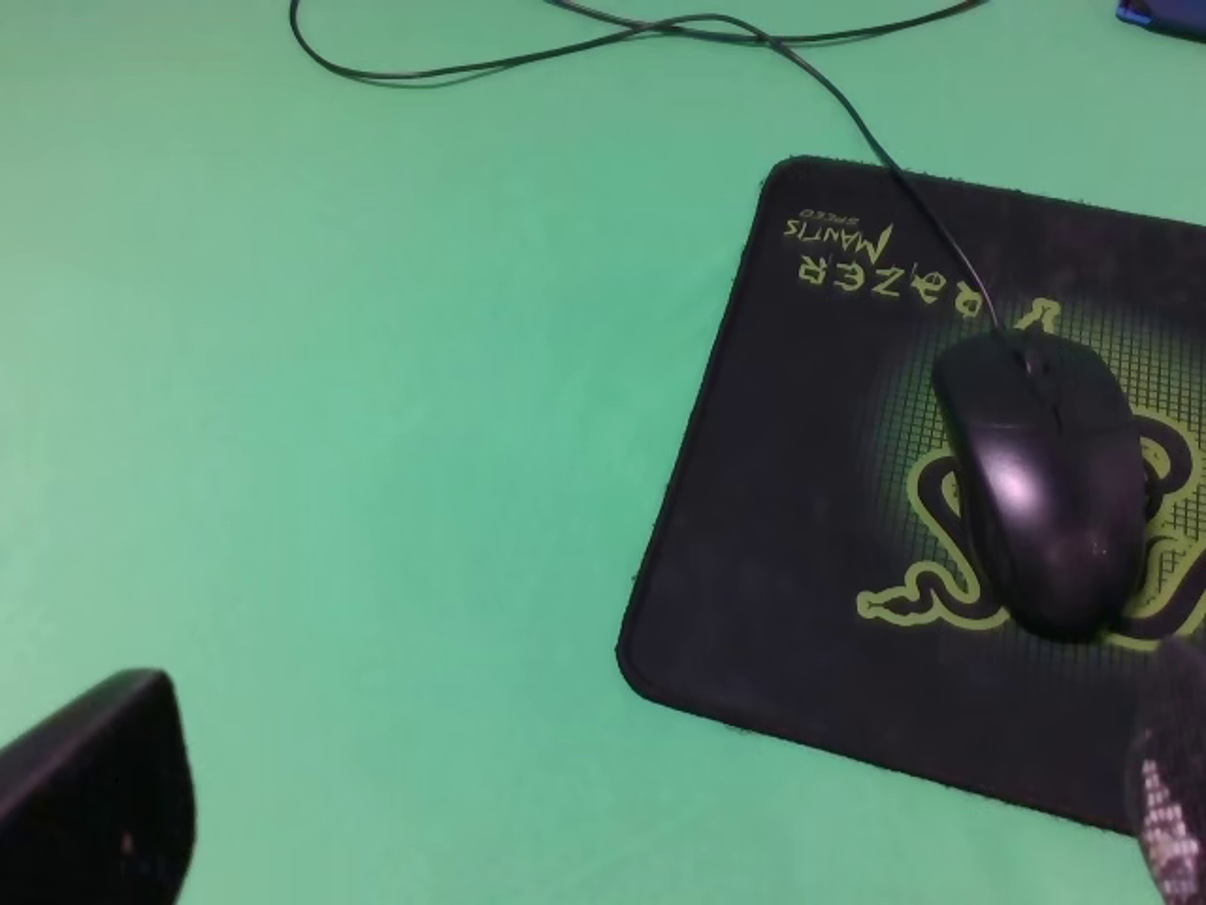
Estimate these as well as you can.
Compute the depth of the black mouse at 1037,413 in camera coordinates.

About 37.3 centimeters.

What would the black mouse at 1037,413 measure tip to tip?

Around 11.0 centimeters, longest side.

